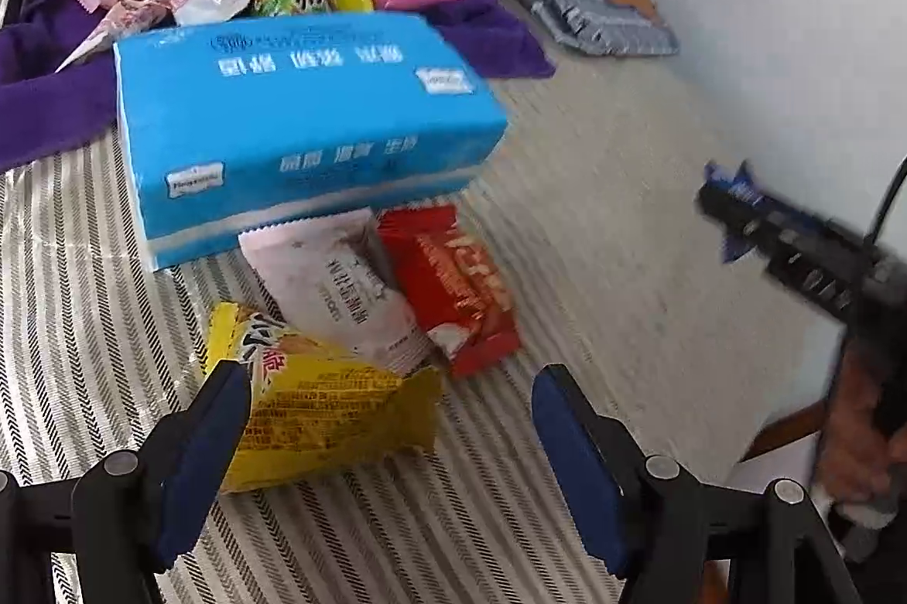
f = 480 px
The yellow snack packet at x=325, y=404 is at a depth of 12.7cm.
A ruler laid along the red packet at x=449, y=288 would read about 7.0cm.
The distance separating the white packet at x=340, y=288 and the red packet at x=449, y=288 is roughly 4.0cm.
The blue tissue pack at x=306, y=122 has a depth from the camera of 15.7cm.
